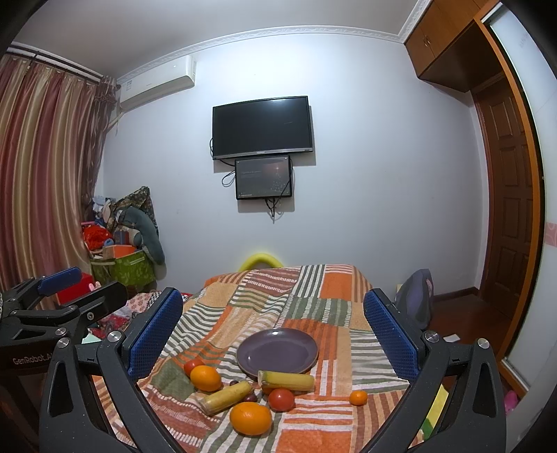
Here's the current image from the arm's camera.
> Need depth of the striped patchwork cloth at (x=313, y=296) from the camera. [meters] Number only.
0.71
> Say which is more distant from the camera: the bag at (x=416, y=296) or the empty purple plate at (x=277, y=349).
bag
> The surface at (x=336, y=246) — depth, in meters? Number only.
1.51
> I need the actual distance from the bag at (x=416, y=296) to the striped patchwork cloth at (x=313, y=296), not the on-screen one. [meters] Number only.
1.05
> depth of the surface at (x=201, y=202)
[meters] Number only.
1.59
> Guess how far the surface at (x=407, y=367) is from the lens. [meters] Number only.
0.06
